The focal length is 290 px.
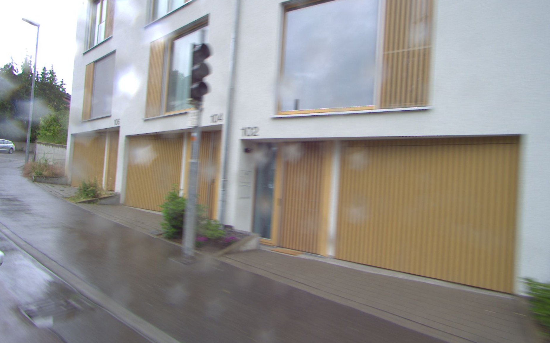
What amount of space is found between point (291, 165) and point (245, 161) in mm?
996

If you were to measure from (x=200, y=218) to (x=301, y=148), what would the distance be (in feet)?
8.18

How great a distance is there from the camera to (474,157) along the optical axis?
15.0ft

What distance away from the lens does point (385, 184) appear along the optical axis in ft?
17.2

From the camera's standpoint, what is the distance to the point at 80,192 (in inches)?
419

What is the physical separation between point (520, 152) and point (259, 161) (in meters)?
4.54

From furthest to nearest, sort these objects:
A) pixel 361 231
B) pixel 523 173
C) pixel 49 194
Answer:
pixel 49 194
pixel 361 231
pixel 523 173

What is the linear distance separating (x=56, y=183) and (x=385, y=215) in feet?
43.7

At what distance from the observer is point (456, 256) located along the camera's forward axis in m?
4.58

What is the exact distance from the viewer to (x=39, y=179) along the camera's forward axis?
40.7ft

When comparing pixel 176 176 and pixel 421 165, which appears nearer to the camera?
pixel 421 165

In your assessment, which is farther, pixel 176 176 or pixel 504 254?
pixel 176 176

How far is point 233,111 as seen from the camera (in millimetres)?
6636

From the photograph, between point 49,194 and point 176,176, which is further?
point 49,194

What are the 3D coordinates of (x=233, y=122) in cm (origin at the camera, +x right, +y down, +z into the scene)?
(-93, -106, 658)

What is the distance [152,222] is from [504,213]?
717cm

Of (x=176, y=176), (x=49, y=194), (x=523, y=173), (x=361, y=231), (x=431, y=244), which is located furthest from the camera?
(x=49, y=194)

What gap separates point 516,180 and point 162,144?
846 centimetres

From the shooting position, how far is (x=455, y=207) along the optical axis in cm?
466

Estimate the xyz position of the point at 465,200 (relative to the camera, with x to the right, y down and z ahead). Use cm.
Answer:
(304, 45, 460)

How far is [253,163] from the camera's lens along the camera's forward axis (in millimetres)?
6280

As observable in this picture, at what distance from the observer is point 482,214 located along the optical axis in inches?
176

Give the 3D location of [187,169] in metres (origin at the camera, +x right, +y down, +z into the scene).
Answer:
(-2.45, -0.04, 8.21)
